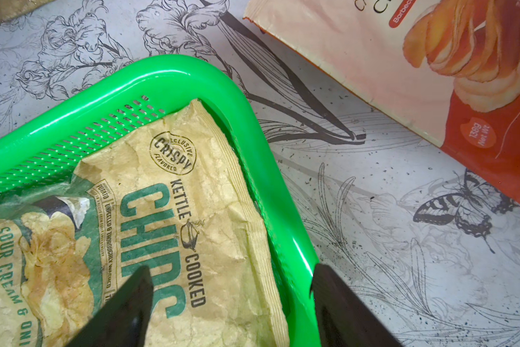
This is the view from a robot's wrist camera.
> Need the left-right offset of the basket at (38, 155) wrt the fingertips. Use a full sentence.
For the fingers to line up with the basket, the hand should shift 16cm left.
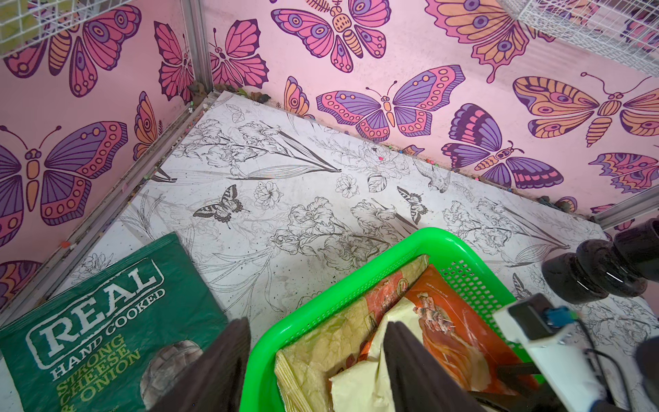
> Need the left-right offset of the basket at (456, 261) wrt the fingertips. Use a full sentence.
For the fingers to line up with the basket at (456, 261), the hand should shift 22cm right.
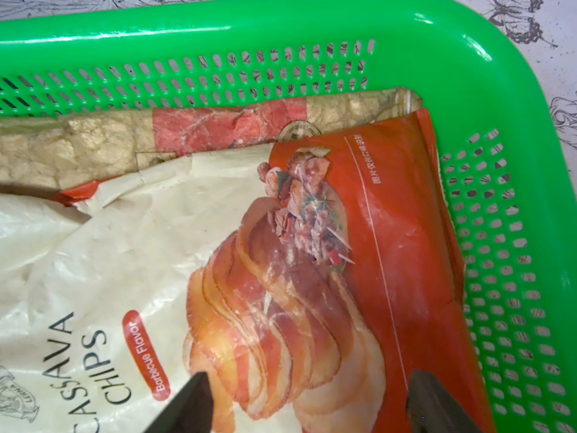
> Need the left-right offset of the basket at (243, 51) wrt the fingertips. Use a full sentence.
For the fingers to line up with the basket, the hand should shift 4cm left.
